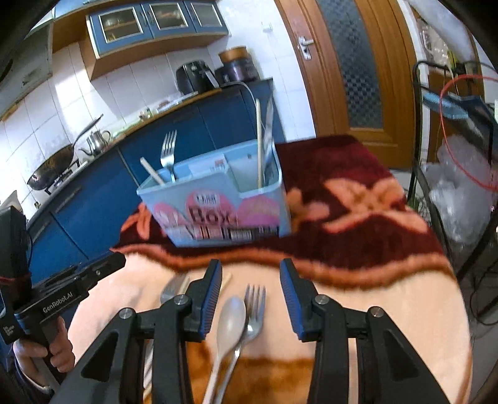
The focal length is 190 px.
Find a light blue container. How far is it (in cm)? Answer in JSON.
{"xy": [215, 206], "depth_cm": 21.6}
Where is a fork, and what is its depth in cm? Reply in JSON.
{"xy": [255, 305], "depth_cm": 16.6}
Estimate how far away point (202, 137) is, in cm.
91.3
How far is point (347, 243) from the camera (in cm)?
19.0
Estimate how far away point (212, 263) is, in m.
0.112
